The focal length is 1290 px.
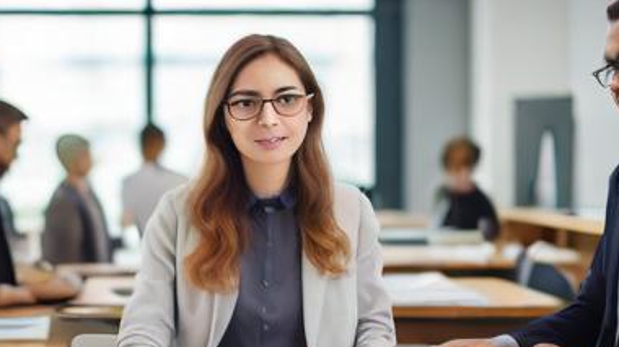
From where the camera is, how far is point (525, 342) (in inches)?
105

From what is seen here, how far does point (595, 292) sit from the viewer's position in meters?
2.78

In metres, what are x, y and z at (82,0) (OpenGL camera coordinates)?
(-1.99, 1.51, -11.27)

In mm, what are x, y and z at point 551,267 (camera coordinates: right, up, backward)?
(875, -342, -4713)

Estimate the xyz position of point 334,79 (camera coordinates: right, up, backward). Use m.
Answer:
(0.23, 0.85, -11.66)

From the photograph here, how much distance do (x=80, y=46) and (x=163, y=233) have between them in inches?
343

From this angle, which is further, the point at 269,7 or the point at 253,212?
the point at 269,7

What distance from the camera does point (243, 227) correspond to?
2871 millimetres

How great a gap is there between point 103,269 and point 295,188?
3.21 m

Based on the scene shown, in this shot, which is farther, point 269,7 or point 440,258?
point 269,7

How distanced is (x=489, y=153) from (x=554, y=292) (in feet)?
21.0

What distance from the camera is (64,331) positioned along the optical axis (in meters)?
3.61

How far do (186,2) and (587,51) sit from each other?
351 cm

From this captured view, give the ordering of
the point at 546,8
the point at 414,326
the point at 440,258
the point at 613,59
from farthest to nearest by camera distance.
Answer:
the point at 546,8
the point at 440,258
the point at 414,326
the point at 613,59

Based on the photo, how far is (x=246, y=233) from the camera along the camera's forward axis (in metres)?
2.87

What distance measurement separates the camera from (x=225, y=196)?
9.51 feet

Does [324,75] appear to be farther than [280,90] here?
Yes

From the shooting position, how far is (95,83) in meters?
11.4

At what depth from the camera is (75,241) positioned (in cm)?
679

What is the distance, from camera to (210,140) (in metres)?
2.92

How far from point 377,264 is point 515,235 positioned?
15.9ft

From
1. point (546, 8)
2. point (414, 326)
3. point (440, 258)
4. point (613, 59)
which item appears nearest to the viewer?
point (613, 59)

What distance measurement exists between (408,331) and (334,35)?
7567 millimetres
